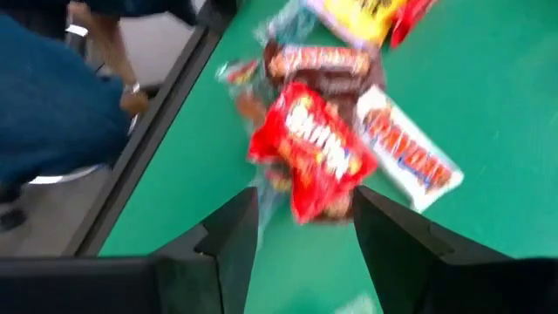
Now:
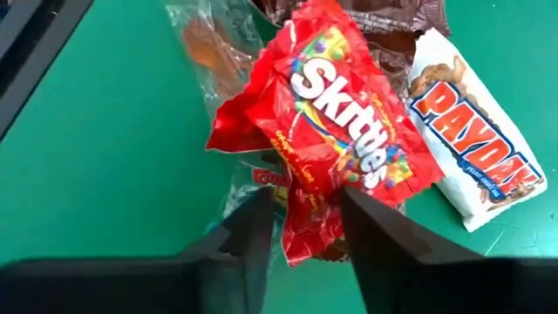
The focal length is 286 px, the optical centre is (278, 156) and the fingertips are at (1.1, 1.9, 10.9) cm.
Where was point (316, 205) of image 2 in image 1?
[306, 185]
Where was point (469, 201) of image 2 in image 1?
[409, 190]
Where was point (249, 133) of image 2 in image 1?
[267, 148]
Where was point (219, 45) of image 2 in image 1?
[256, 104]
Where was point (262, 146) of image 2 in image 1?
[276, 156]
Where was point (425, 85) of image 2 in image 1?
[371, 119]
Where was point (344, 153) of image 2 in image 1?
[319, 158]
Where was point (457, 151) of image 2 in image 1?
[395, 157]
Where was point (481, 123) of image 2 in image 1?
[406, 140]
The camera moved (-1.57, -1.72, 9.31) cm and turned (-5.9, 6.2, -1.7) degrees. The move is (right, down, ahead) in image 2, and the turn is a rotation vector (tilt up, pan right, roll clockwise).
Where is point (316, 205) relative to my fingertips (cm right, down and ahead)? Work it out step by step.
Same point in image 1: (306, 185)
Lens distortion: small
Corrected for the turn = (306, 185) rotated by (5.9, -6.2, 1.7) degrees = (274, 156)
Parallax in y = 156 − 205 = -49 px
Pixels from centre = 156 − 156 = 0 px
Depth = (focal length × move down − pixels from centre × move ahead) / parallax = (286 × (-1.72) − 0 × 9.31) / (-49) = (-491.92 − 0) / (-49) = -491.92 / (-49) = 10.0 cm
Right of the camera = (x − centre x) × depth / focal length = (316 − 278) × 10.0 / 286 = 1.3 cm
Down from the camera = (y − centre y) × depth / focal length = (205 − 156) × 10.0 / 286 = 1.7 cm
Offset = (right, down, depth) − fingertips = (1.3, 1.7, 10.0) − (1.1, 1.9, 10.9) = (0.2, -0.2, -0.9) cm
Would the fingertips close on that exact spot? yes
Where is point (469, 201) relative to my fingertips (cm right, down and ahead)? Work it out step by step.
Same point in image 1: (409, 190)
Lens distortion: small
Corrected for the turn = (409, 190) rotated by (5.9, -6.2, 1.7) degrees = (372, 163)
Parallax in x = 372 − 469 = -97 px
Pixels from centre = 372 − 278 = 94 px
Depth = (focal length × move right − pixels from centre × move ahead) / parallax = (286 × (-1.57) − 94 × 9.31) / (-97) = (-449.02 − 875.14) / (-97) = -1324.16 / (-97) = 13.7 cm
Right of the camera = (x − centre x) × depth / focal length = (469 − 278) × 13.7 / 286 = 9.1 cm
Down from the camera = (y − centre y) × depth / focal length = (201 − 156) × 13.7 / 286 = 2.2 cm
Offset = (right, down, depth) − fingertips = (9.1, 2.2, 13.7) − (1.1, 1.9, 10.9) = (8.0, 0.3, 2.8) cm
Would the fingertips close on that exact spot? no
